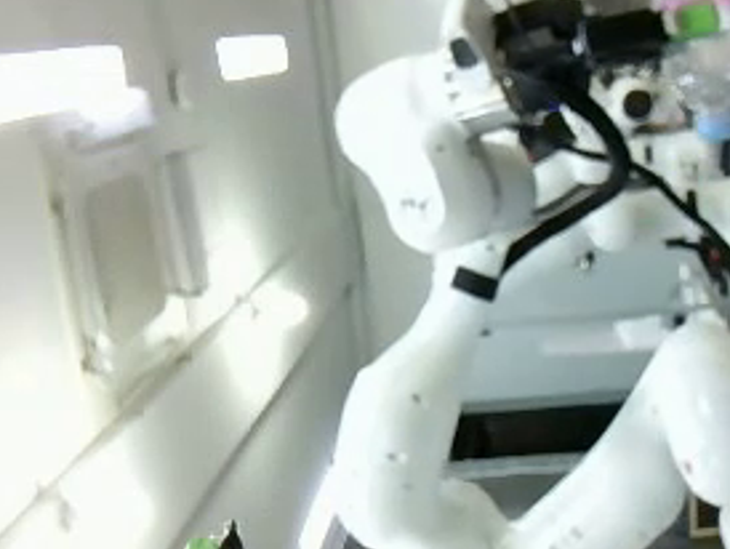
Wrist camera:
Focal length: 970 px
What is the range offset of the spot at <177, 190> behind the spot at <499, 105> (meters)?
~2.81 m
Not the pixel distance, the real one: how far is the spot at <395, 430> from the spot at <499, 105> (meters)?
~0.32 m
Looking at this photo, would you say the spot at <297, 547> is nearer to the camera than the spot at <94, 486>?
no
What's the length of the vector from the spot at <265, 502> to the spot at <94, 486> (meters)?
~1.47 m
